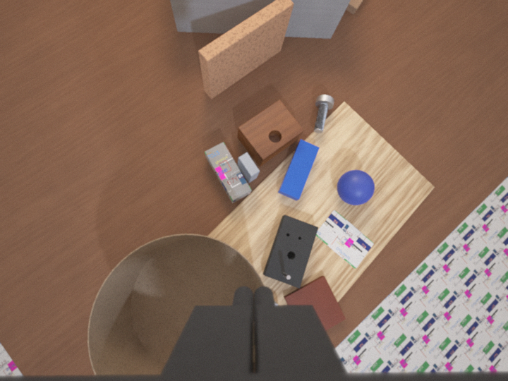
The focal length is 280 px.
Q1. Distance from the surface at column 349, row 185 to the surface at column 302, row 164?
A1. 8.1cm

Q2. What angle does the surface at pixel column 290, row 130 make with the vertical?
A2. 90 deg

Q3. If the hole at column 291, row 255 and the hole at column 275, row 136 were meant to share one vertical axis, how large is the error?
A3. 18.3cm

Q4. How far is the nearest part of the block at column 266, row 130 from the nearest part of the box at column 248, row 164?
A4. 1.4cm

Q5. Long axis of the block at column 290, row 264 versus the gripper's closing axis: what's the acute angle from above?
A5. 70 deg

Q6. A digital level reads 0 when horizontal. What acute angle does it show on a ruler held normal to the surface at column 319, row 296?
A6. 90 deg

